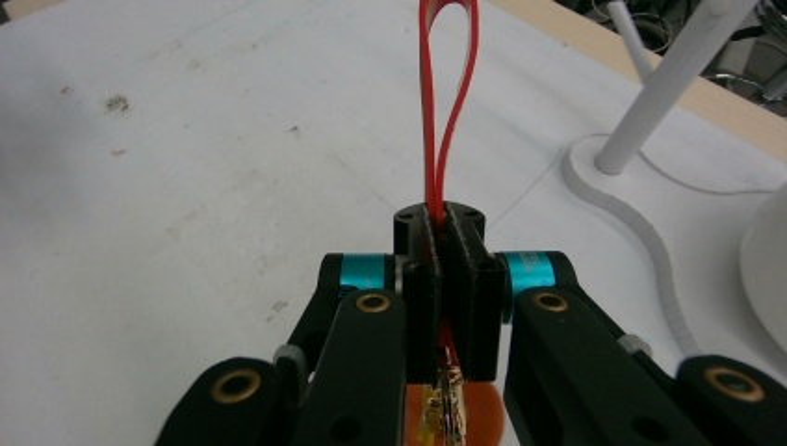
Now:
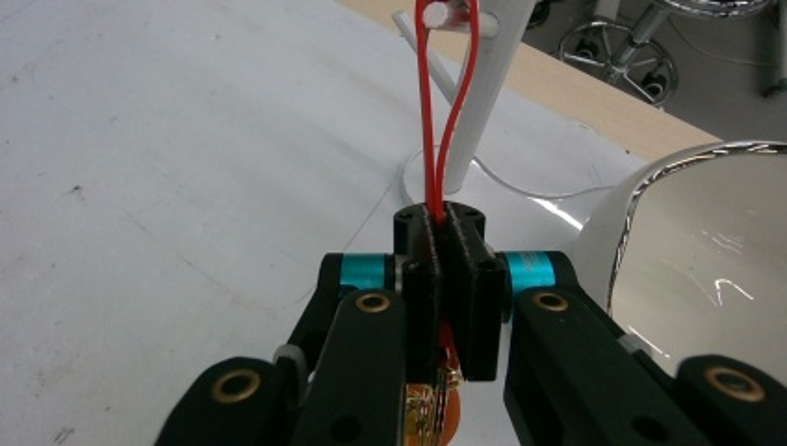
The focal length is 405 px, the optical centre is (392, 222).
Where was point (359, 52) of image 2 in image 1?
[526, 54]
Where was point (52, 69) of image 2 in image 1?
[280, 42]
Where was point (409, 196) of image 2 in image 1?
[577, 174]
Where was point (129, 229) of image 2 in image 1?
[332, 164]
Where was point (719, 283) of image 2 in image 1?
out of view
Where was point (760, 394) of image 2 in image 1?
on the gripper
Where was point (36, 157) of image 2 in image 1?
[266, 102]
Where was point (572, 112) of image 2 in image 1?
[728, 128]
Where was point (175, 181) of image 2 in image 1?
[370, 133]
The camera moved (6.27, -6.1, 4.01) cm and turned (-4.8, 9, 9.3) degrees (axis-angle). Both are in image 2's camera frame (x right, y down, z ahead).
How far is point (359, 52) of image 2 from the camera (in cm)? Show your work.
Same point in image 1: (526, 54)
Lens distortion: small
With the camera's turn undone = (526, 54) rotated by (4.8, -9, -9.3) degrees = (431, 5)
Parallax in x = 431 - 359 = 72 px
Pixels from centre = 431 - 392 = 39 px
Depth = (focal length × move right - pixels from centre × move ahead) / parallax = (405 × 6.27 - 39 × 4.01) / 72 = (2539.35 - 156.39) / 72 = 2382.96 / 72 = 33.1 cm
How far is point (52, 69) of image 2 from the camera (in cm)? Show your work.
Same point in image 1: (280, 42)
Lens distortion: small
With the camera's turn undone = (280, 42) rotated by (4.8, -9, -9.3) degrees = (167, 15)
Parallax in x = 167 - 52 = 115 px
Pixels from centre = 167 - 392 = -225 px
Depth = (focal length × move right - pixels from centre × move ahead) / parallax = (405 × 6.27 - (-225) × 4.01) / 115 = (2539.35 - (-902.25)) / 115 = 3441.6 / 115 = 29.9 cm
